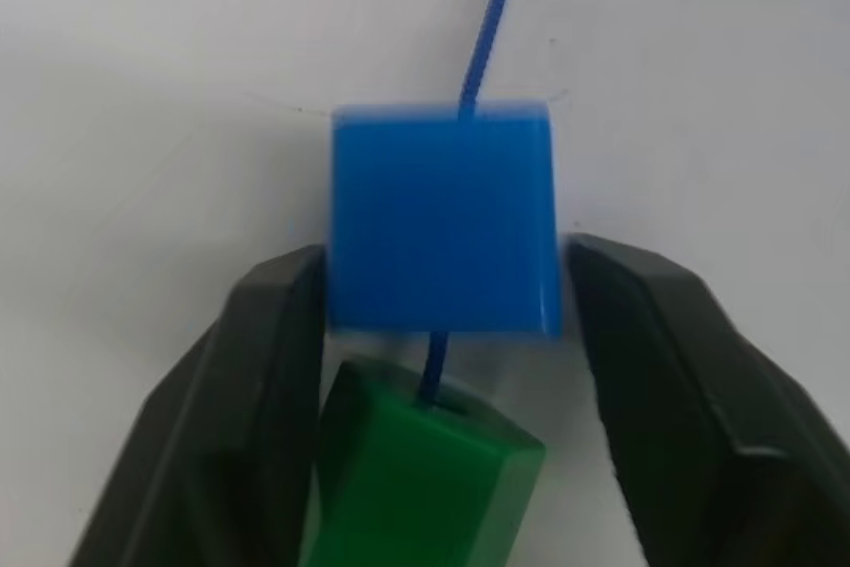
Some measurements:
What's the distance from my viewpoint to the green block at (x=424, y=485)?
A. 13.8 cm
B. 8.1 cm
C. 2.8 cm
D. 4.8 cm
B

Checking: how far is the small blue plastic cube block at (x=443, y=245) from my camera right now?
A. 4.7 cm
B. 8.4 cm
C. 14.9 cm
B

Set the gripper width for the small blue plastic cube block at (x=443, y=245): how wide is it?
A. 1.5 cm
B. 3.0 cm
B

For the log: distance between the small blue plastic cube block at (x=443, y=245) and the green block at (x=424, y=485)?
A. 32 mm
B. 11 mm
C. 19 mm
A

